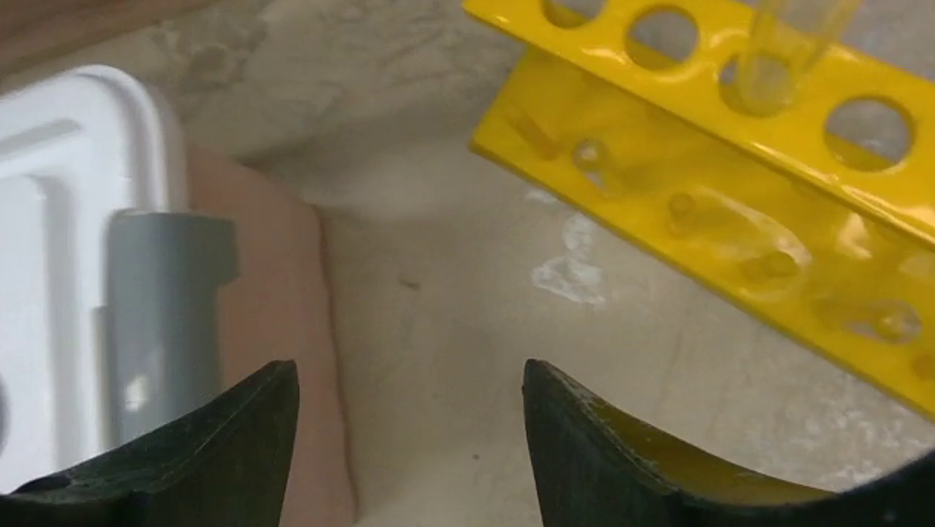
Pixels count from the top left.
Query: need to line the fingers up with the yellow holed rack at x=825, y=233, which way, left or right?
Result: Right.
Query: how far forward along the tool axis is the yellow holed rack at x=825, y=233 relative to the finger tips
Result: About 9.2 centimeters.
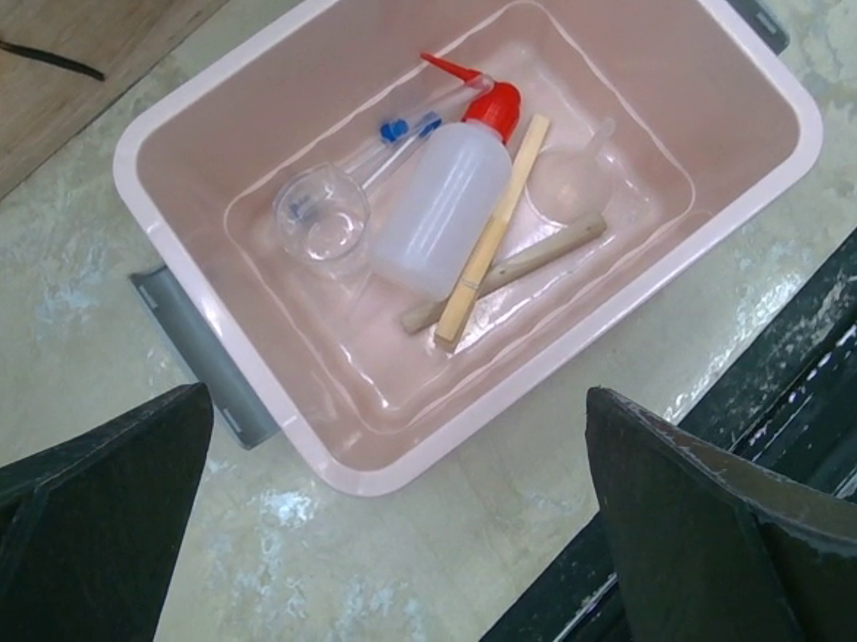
Query: need to line the fingers up with the white squeeze bottle at x=447, y=201, which way, left or right?
Result: Right.
Query: how far forward along the tool axis is the pink bin at x=597, y=22 relative to the finger tips
Result: About 29.6 centimeters.
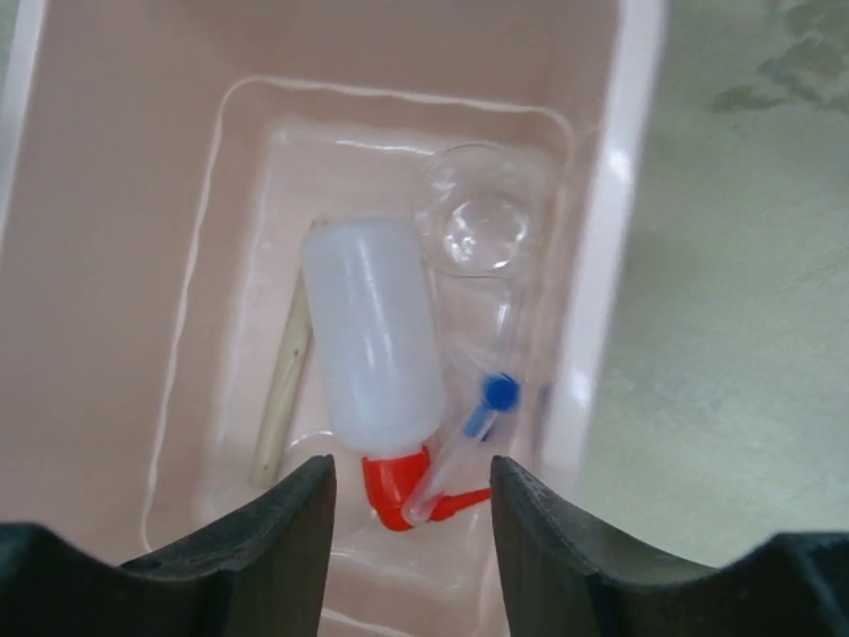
Query: need to line the fingers up with the wooden stick at x=296, y=332, which way, left or right?
Result: Left.
Query: how far forward along the tool axis is the wooden stick at x=296, y=332 relative to the finger tips
Result: About 15.1 centimeters.
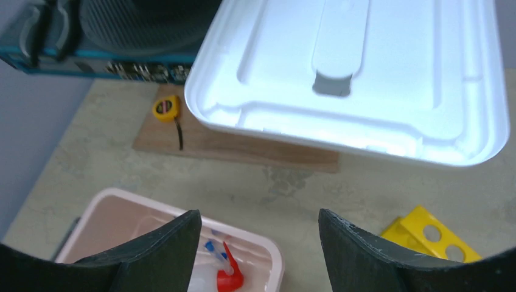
Query: need to line the fingers up with the white squeeze bottle at x=212, y=279, which way, left or right?
Result: Left.
Query: how far forward along the tool axis is the white squeeze bottle at x=212, y=279 relative to the finger tips
Result: About 8.0 centimeters.
